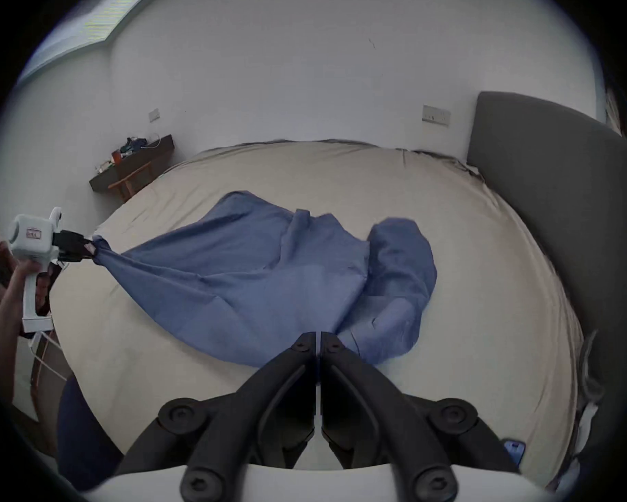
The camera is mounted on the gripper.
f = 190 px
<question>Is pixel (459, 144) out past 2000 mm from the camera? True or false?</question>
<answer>false</answer>
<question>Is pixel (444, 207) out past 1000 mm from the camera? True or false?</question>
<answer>false</answer>
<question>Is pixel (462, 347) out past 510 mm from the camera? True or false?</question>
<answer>false</answer>
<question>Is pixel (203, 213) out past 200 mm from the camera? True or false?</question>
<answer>true</answer>
